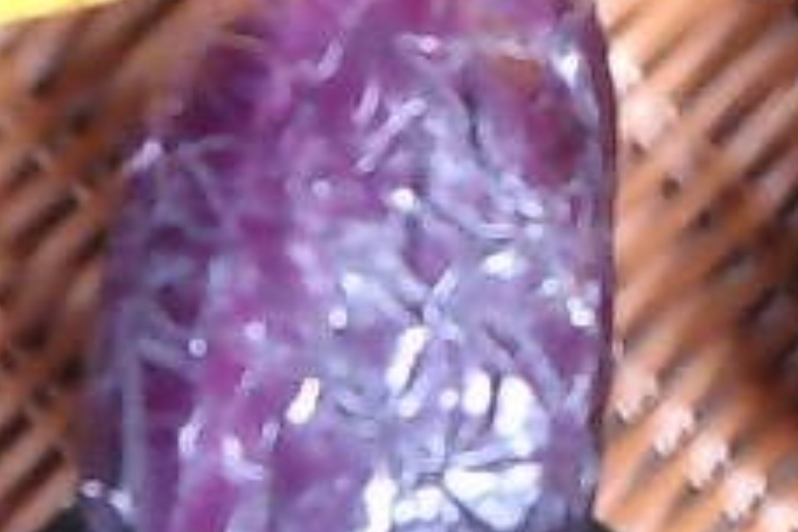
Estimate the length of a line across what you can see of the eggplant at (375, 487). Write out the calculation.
Physical size ≈ 3.2 cm
Edge pixels: (81, 464), (590, 505)
Apparent size = √((590 - 81)² + (505 - 464)²) = 511 px
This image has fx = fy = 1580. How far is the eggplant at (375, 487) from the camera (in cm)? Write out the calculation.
Distance = focal length × physical size / apparent size = 1580 × 3.2 / 511 = 9.9 cm
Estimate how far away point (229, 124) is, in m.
0.098
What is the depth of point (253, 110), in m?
0.098
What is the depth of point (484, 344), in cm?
9.7
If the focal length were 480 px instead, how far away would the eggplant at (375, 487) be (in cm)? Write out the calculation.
Distance = focal length × physical size / apparent size = 480 × 3.2 / 511 = 3.0 cm
